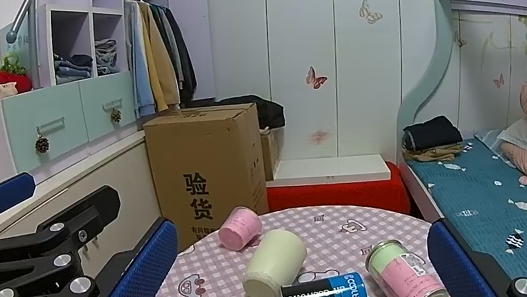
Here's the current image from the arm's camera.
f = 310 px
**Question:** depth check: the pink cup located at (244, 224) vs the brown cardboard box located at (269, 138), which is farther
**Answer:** The brown cardboard box lies farther out.

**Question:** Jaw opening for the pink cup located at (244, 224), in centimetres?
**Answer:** I'd estimate 6.1 cm.

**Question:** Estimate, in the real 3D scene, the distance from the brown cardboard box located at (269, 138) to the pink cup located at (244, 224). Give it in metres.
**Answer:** About 1.097 m apart.

